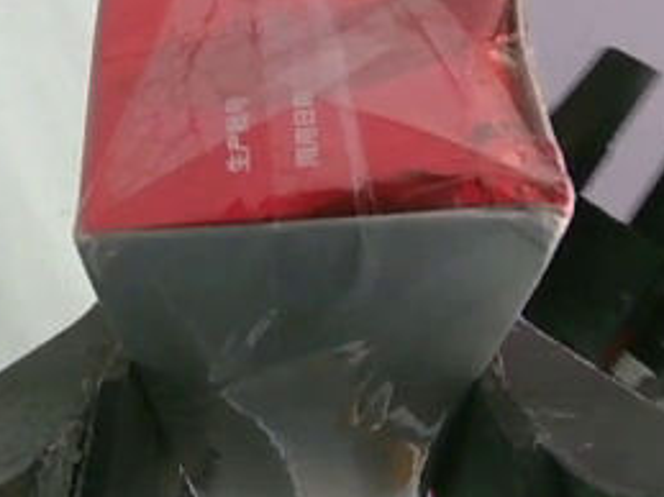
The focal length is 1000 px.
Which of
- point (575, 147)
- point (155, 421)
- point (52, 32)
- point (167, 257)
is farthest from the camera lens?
point (52, 32)

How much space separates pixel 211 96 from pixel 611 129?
283 mm

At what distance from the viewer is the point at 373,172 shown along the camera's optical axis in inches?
3.26

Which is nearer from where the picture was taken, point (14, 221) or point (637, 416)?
point (637, 416)

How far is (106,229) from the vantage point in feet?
0.269

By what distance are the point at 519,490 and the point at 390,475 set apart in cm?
5.9

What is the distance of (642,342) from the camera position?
0.349 metres

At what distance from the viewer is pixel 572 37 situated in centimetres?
80.9

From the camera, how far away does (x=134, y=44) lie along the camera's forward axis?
0.300ft

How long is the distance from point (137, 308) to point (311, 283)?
0.016 m

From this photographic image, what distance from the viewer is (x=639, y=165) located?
834mm

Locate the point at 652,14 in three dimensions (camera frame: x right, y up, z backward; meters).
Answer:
(0.257, 0.189, -0.792)

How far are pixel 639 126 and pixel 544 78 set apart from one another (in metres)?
0.087

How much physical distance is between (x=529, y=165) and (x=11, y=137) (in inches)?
18.82

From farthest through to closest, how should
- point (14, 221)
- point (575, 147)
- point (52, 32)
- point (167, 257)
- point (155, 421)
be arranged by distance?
point (52, 32)
point (14, 221)
point (575, 147)
point (155, 421)
point (167, 257)

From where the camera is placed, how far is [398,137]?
8.5cm

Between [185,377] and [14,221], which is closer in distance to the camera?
[185,377]

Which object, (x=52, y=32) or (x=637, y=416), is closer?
(x=637, y=416)

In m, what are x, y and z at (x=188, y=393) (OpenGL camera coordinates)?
(-0.015, -0.015, -0.106)

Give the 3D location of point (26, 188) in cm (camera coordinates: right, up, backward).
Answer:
(-16.1, 3.2, -52.5)

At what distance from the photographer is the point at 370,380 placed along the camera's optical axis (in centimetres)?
10.7

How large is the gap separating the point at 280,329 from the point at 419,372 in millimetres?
17

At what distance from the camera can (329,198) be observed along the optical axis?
0.082 m
